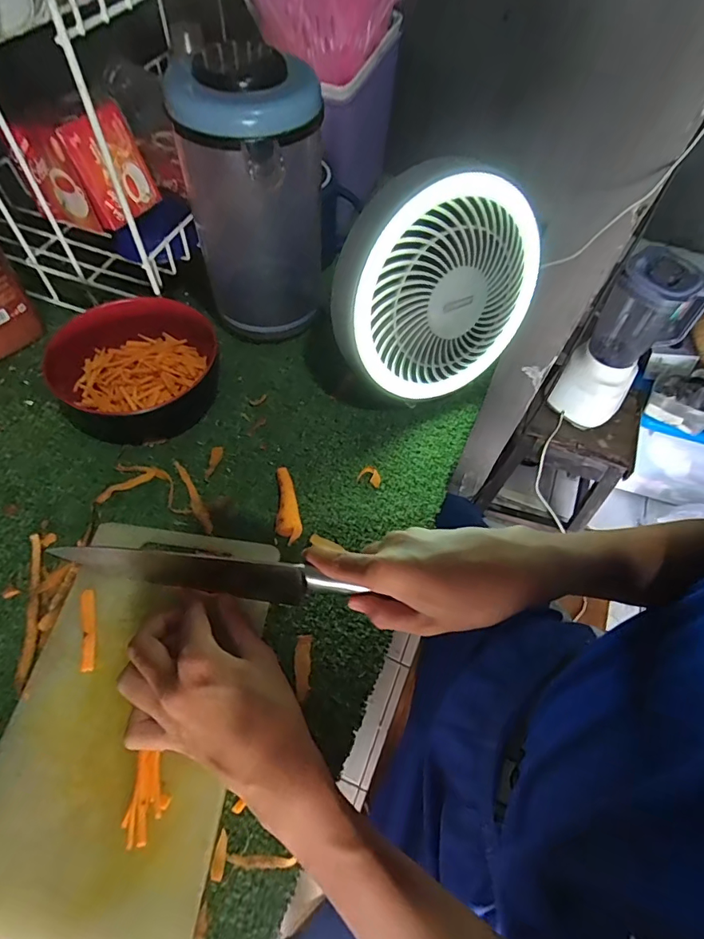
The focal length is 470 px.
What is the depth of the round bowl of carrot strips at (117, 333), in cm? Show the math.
Edge pixels: (42, 370), (219, 370)
True size ≈ 16.6 cm
Apparent size = 219 - 42 = 177 px
Depth = focal length · true size / apparent size = 470 · 16.6 / 177 = 44.1 cm
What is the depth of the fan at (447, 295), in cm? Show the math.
Edge pixels: (435, 159), (435, 399)
True size ≈ 20.8 cm
Apparent size = 399 - 159 = 240 px
Depth = focal length · true size / apparent size = 470 · 20.8 / 240 = 40.7 cm
